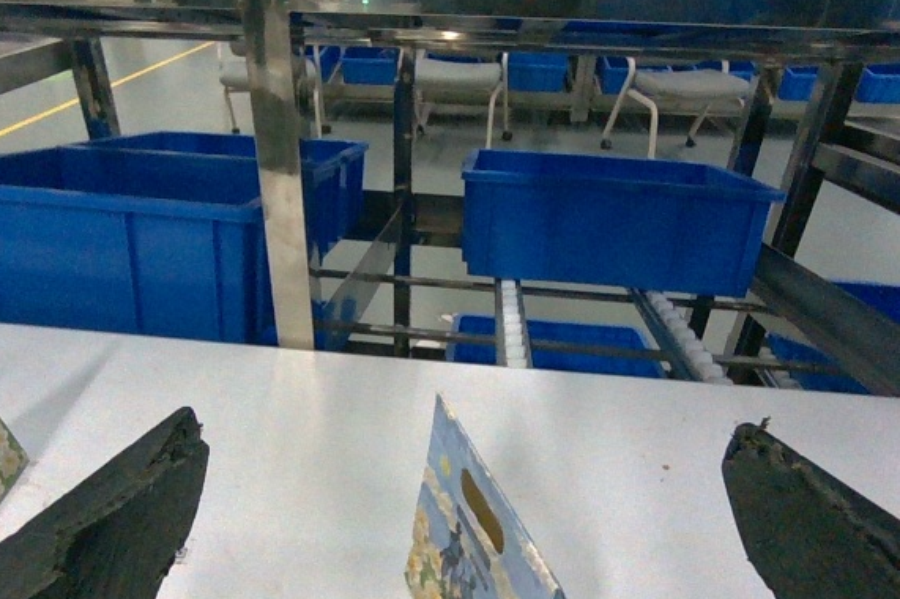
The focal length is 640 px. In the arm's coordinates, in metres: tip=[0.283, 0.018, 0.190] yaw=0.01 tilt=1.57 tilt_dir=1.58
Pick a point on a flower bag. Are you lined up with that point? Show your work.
Flower bag: pixel (479, 566)
Going straight down, the gripper lands: below the picture
Error right in the picture ≈ 0.021 m
Error up in the picture ≈ 0.125 m
Picture right, in the arm's axes = (cos(yaw), sin(yaw)) = (cos(0.01), sin(0.01)) = (1.000, 0.010)
Picture up, in the arm's axes = (-sin(yaw), cos(yaw)) = (-0.010, 1.000)
Move = error right × picture right + error up × picture up = 0.021 × (1.000, 0.010) + 0.125 × (-0.010, 1.000) = (0.020, 0.125) m
New position = tip + move = (0.283, 0.018) + (0.020, 0.125) = (0.303, 0.143) m
Distance to move = √(0.020² + 0.125²) = 0.127 m
Lined up (within 0.02 m)? 0.127 ≥ 0.02, so no
